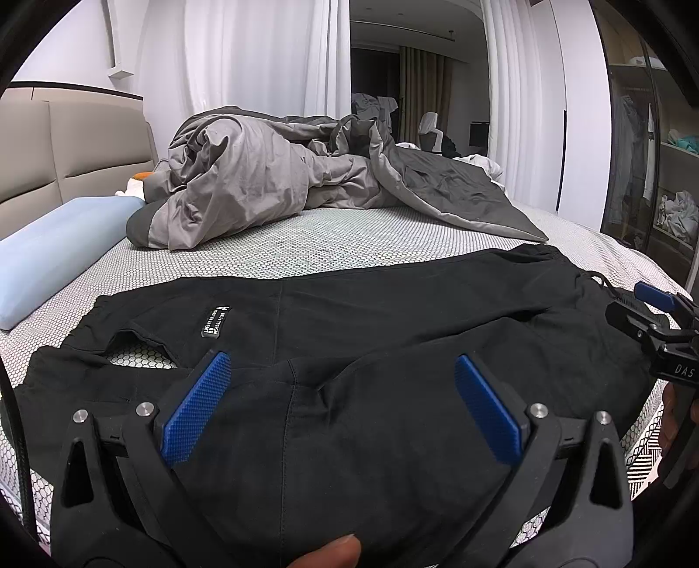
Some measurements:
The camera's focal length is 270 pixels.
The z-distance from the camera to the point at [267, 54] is 1.2m.
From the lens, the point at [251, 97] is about 1.3m away.
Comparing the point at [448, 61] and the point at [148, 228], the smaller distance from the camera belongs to the point at [148, 228].
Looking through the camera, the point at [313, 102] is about 1.4m away.
